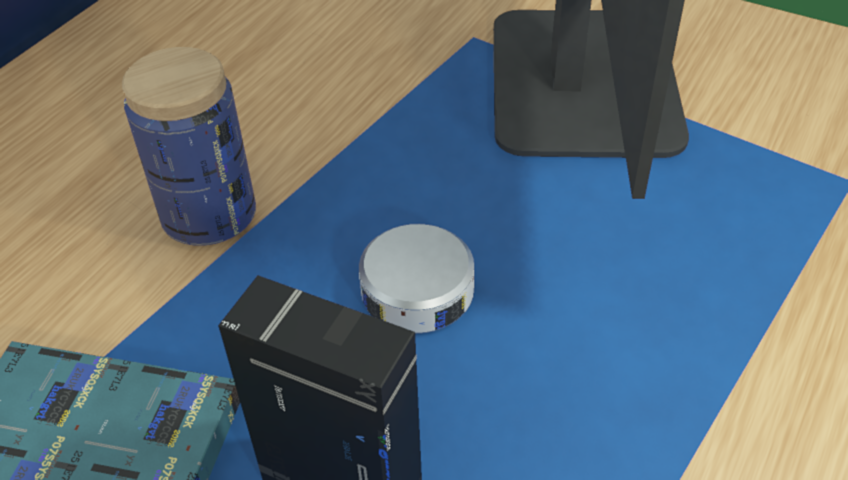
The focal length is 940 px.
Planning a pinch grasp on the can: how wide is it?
The can: about 3.2 in.
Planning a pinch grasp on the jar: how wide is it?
The jar: about 3.0 in.
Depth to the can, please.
Maybe 26.9 in.
